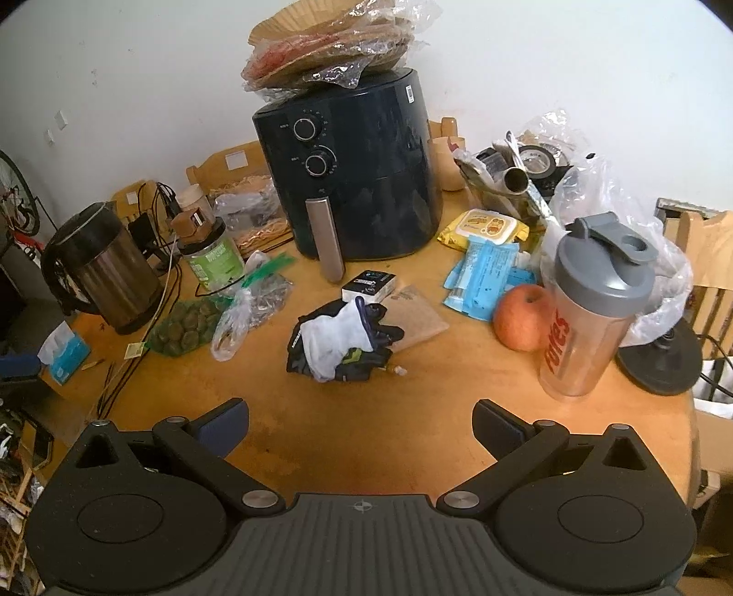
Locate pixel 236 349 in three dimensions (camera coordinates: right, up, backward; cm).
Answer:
(-18.1, -4.5, -47.3)

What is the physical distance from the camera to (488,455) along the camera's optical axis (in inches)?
11.66

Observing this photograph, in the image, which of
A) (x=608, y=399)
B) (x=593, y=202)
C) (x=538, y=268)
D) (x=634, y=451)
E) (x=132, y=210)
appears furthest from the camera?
(x=132, y=210)

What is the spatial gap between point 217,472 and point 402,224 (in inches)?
18.12

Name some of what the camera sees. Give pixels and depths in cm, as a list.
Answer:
- round wooden table (412, 413): 34.9 cm
- apple (522, 323): 33.6 cm
- kettle (100, 275): 49.9 cm
- black air fryer (352, 184): 43.1 cm

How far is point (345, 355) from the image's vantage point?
14.89 inches

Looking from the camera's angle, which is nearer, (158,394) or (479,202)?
(158,394)

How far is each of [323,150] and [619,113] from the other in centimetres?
64.4

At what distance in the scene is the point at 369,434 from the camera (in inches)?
13.53

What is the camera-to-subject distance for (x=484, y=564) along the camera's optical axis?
0.04 m

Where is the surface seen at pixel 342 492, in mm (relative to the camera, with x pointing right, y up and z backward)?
(-19, -170, -306)

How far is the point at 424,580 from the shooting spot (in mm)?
40

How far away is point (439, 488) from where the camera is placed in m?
0.29

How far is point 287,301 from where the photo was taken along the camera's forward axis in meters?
0.52

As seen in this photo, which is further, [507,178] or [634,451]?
[507,178]

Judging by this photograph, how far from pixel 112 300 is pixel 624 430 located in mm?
730

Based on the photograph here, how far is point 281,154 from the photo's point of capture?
0.43 metres

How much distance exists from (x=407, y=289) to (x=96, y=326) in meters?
0.73
